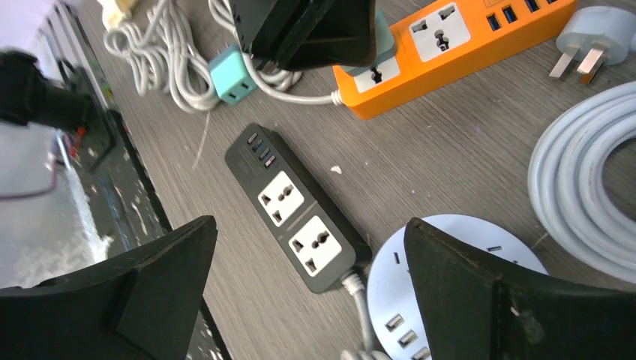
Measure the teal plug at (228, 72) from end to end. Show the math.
Real size ~ 5.0 cm
Endpoints: (220, 54), (241, 99)
Apparent size = sqrt((241 - 220)**2 + (99 - 54)**2) = 50 px
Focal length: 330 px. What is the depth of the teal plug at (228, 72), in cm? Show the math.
Distance = focal length * real size / apparent size = 330 * 5.0 / 50 = 33.0 cm
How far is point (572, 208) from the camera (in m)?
0.17
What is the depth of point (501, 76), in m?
0.23
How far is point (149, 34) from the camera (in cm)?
37.5
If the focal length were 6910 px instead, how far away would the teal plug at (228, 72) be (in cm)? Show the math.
Distance = focal length * real size / apparent size = 6910 * 5.0 / 50 = 691.0 cm
